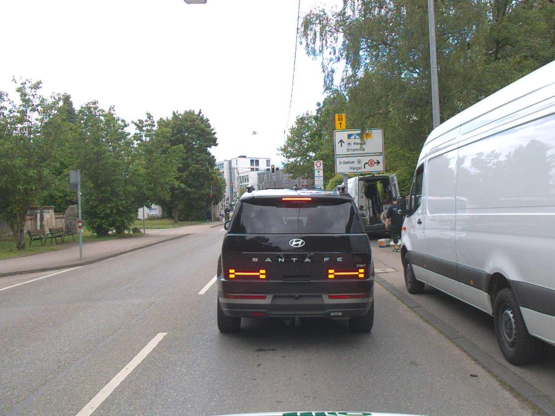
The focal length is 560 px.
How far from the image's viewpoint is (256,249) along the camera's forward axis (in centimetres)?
603

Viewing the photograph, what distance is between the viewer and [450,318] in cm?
741

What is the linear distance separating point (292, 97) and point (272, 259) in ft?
65.1

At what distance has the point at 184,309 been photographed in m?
8.54

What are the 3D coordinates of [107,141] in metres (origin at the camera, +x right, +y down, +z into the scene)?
(-9.68, -3.60, 32.19)

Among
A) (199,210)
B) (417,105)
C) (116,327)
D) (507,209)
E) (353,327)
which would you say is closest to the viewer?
(507,209)

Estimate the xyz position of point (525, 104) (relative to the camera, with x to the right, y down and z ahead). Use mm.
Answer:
(2272, -903, 5051)

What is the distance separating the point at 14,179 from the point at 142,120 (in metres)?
14.2

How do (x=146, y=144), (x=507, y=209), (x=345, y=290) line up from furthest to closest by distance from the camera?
(x=146, y=144), (x=345, y=290), (x=507, y=209)

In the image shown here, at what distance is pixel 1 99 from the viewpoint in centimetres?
2146

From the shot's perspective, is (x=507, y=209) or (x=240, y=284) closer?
(x=507, y=209)

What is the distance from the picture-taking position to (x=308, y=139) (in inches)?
2457

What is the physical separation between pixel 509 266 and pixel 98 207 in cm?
3007

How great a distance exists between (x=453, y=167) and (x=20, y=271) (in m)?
13.3

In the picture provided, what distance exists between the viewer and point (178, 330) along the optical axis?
23.2 ft

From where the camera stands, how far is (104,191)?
32.6 meters

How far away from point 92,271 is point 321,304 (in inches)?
441

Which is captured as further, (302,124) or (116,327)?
(302,124)

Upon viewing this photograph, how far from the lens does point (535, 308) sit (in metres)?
4.79

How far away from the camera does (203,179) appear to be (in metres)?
59.5

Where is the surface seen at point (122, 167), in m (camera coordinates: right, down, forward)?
(-8.95, -2.24, 32.72)

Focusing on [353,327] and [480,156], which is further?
[353,327]

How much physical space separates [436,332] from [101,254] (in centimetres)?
1717
